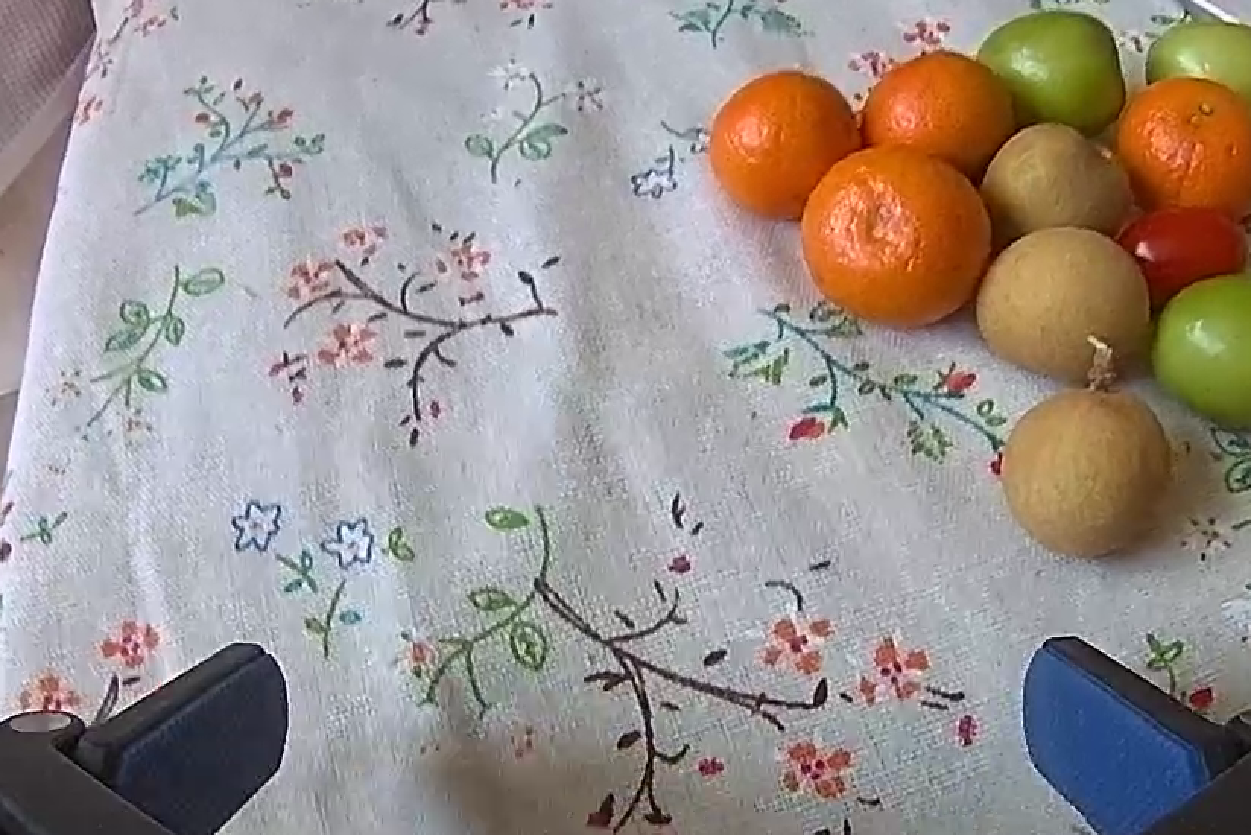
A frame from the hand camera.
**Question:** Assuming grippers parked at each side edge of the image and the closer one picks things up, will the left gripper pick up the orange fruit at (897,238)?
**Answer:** No

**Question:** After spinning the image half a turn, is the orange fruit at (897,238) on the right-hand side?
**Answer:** No

